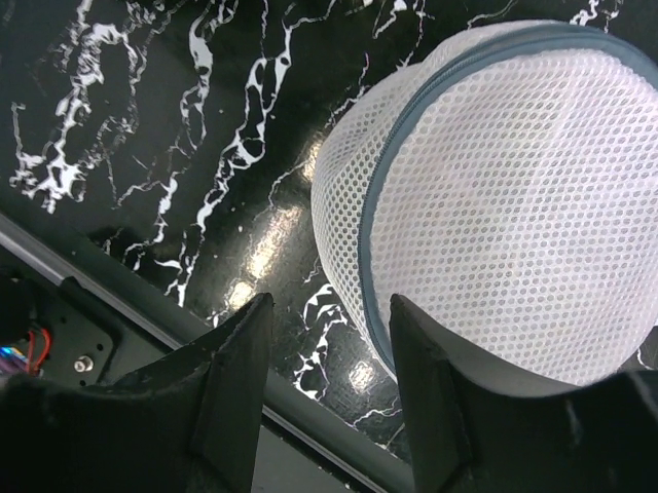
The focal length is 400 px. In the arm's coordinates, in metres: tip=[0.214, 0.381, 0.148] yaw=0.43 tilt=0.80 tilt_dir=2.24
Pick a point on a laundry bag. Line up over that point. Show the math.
Laundry bag: pixel (485, 187)
Where the gripper would land: (377, 260)
Error right in the picture ≈ 0.058 m
Error up in the picture ≈ 0.043 m
Picture right, in the arm's axes = (cos(yaw), sin(yaw)) = (cos(0.43), sin(0.43)) = (0.909, 0.417)
Picture up, in the arm's axes = (-sin(yaw), cos(yaw)) = (-0.417, 0.909)
Move = error right × picture right + error up × picture up = 0.058 × (0.909, 0.417) + 0.043 × (-0.417, 0.909) = (0.035, 0.063) m
Target = tip + move = (0.214, 0.381) + (0.035, 0.063) = (0.249, 0.444) m
Length of the move = √(0.035² + 0.063²) = 0.072 m
Lined up before moving (within 0.02 m)? 0.072 ≥ 0.02, so no
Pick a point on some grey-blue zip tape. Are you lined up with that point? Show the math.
Grey-blue zip tape: pixel (533, 40)
Where the gripper would land: (377, 260)
Error right in the picture ≈ 0.071 m
Error up in the picture ≈ 0.093 m
Picture right, in the arm's axes = (cos(yaw), sin(yaw)) = (cos(0.43), sin(0.43)) = (0.909, 0.417)
Picture up, in the arm's axes = (-sin(yaw), cos(yaw)) = (-0.417, 0.909)
Move = error right × picture right + error up × picture up = 0.071 × (0.909, 0.417) + 0.093 × (-0.417, 0.909) = (0.026, 0.114) m
Target = tip + move = (0.214, 0.381) + (0.026, 0.114) = (0.240, 0.495) m
Length of the move = √(0.026² + 0.114²) = 0.117 m
Lined up (within 0.02 m)? 0.117 ≥ 0.02, so no
